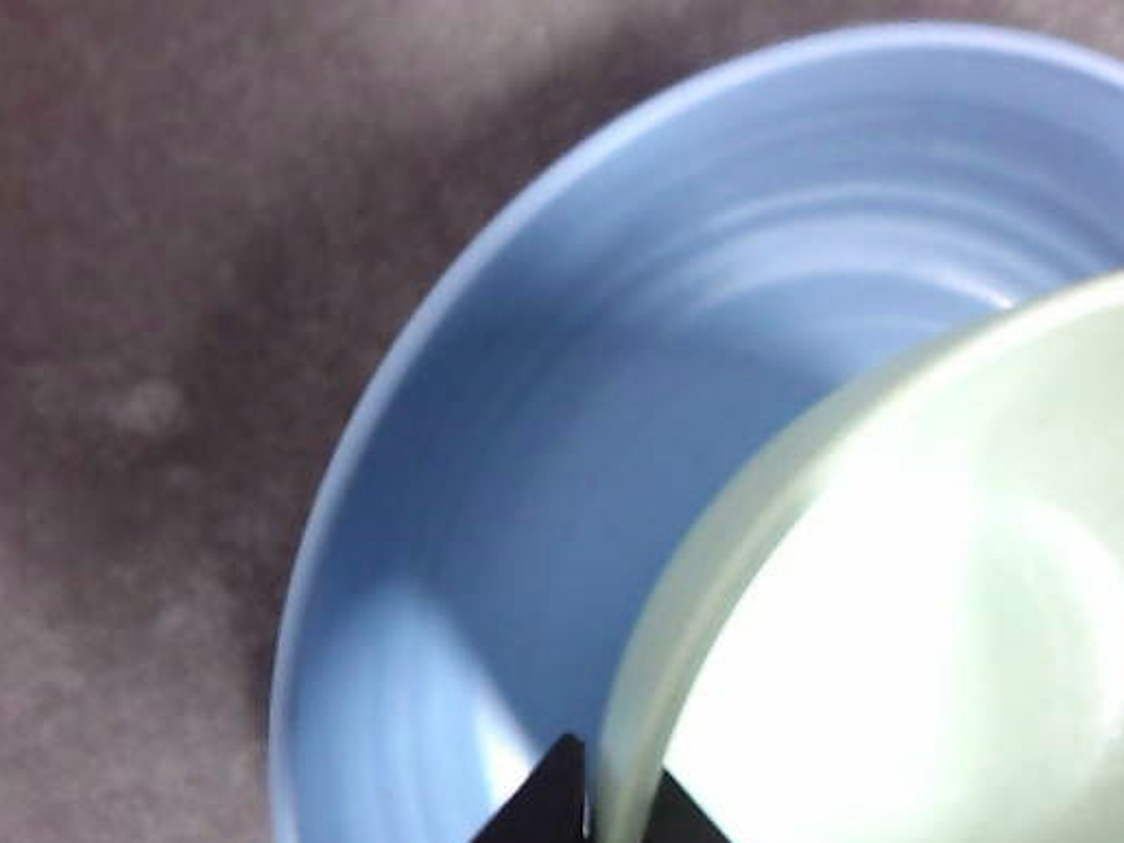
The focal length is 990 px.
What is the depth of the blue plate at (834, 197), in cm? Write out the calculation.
Physical size ≈ 15.0 cm
Edges: (276, 692), (1110, 62)
Size in the image = √((1110 − 276)² + (692 − 62)²) = 1045 px
Distance = focal length × physical size / size in the image = 990 × 15.0 / 1045 = 14.2 cm
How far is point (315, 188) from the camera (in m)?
0.14
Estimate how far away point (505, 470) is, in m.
0.15
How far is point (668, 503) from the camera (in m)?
0.16
